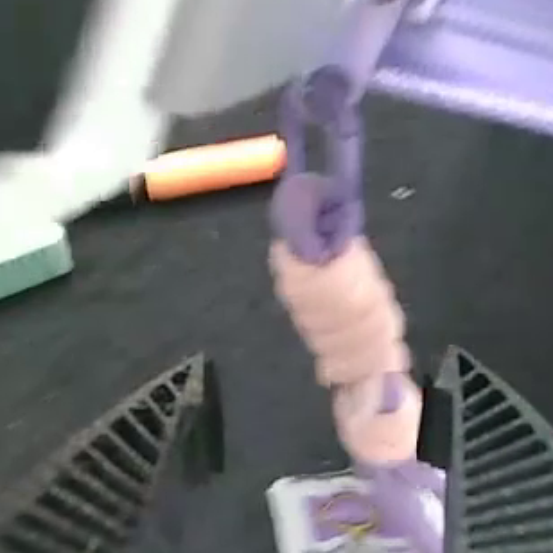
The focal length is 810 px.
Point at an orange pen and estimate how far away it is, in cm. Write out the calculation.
Location: (205, 167)
Edge pixels: (204, 146), (212, 190)
Size in pixels = sqrt((212 - 204)^2 + (190 - 146)^2) = 45 px
Real size: about 1.4 cm
Depth = focal length * real size / size in pixels = 810 * 1.4 / 45 = 25.2 cm
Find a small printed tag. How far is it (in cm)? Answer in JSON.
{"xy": [327, 525], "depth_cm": 19.6}
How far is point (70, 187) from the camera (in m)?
0.068
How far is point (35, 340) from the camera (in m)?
0.221
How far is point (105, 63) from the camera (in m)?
0.064
